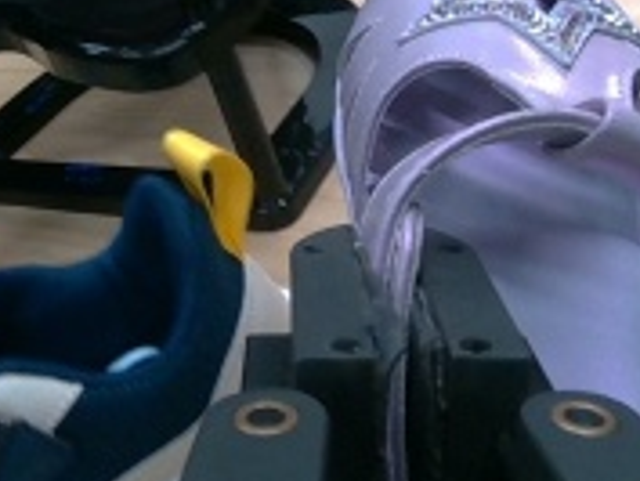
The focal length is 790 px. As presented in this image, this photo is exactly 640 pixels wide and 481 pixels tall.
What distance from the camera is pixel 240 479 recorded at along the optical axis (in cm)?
6.3

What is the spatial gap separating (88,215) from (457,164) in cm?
33.3

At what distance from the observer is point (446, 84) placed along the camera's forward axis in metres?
0.124

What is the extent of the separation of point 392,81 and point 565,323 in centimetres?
4.7

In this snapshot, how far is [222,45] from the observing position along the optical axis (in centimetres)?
31.6

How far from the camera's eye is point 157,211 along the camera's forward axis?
22.4cm

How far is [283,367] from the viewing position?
89mm

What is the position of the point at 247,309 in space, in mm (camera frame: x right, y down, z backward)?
(-21, 20, -226)

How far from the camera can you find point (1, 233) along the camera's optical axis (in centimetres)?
43.5

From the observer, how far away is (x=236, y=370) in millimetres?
222

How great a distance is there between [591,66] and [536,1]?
2.4 cm

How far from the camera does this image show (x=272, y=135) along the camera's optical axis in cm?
41.6

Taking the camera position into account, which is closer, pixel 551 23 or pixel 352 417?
pixel 352 417

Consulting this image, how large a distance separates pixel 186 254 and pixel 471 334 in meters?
0.143

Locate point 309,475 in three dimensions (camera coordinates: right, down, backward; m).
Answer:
(-0.001, 0.019, -0.064)

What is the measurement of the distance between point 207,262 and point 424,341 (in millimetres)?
139

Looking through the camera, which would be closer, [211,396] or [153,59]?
[211,396]

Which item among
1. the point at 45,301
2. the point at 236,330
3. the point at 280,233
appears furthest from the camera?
the point at 280,233

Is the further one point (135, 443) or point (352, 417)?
point (135, 443)

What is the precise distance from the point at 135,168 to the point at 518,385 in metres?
0.374

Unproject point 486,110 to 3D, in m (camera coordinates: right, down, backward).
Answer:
(0.025, -0.020, -0.120)

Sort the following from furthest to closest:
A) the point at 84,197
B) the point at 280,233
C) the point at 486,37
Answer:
1. the point at 84,197
2. the point at 280,233
3. the point at 486,37

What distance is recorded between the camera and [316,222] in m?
0.366
